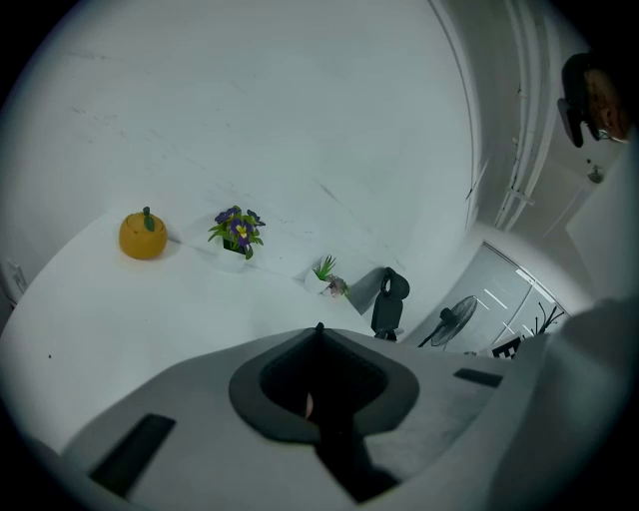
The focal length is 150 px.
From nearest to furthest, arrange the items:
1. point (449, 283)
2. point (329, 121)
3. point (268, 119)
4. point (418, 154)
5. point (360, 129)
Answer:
point (268, 119) < point (329, 121) < point (360, 129) < point (418, 154) < point (449, 283)

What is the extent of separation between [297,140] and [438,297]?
2.819m

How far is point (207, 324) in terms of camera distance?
209 mm

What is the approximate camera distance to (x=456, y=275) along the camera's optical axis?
195.4cm

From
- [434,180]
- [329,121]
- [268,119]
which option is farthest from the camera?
[434,180]

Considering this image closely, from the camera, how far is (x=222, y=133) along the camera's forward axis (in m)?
0.228

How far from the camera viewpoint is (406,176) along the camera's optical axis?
542 millimetres

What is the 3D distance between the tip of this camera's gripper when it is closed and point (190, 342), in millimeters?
219

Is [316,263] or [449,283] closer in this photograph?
[316,263]

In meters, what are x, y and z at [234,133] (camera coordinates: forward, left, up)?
(0.239, 0.175, 0.256)

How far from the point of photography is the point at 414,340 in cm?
201.5

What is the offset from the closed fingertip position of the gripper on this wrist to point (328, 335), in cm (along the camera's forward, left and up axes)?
(-1.5, 0.1, -0.1)

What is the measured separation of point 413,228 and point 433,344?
1747mm

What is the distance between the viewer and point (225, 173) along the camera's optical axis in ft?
0.907

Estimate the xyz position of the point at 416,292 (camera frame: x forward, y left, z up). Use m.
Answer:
(1.828, -1.352, -0.512)

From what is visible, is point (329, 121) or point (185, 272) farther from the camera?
point (329, 121)

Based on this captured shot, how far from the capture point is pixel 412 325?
214.5 centimetres

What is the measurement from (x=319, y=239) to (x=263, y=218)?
202 millimetres

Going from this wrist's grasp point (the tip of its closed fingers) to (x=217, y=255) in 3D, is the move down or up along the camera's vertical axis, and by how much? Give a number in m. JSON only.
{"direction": "up", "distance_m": 0.055}

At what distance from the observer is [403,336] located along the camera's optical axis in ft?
7.129

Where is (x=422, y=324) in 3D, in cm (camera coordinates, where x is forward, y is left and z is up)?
(204.1, -169.7, -112.6)

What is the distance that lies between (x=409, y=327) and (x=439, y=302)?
0.641 meters

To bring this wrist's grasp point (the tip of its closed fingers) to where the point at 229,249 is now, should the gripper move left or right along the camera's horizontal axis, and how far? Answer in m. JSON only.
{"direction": "left", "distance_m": 0.211}

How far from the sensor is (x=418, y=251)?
1.024 meters

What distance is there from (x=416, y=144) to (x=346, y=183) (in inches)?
15.49

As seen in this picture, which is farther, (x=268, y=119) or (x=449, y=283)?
(x=449, y=283)

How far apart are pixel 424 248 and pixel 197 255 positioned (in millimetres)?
1374
